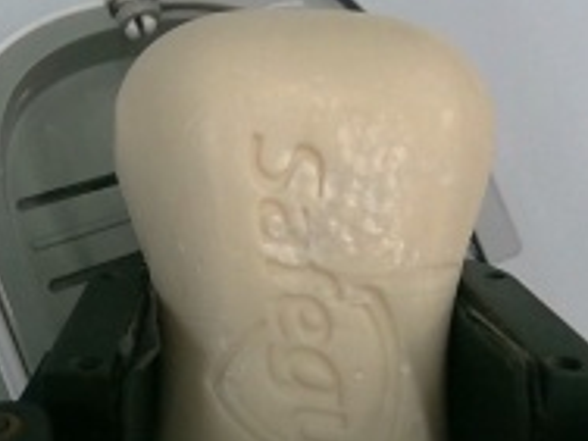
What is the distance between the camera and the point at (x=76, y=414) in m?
0.068 m.
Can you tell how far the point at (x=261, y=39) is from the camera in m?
0.084 m.
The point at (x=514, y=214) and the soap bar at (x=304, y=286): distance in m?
0.137 m.
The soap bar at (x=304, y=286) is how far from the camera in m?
0.080 m.
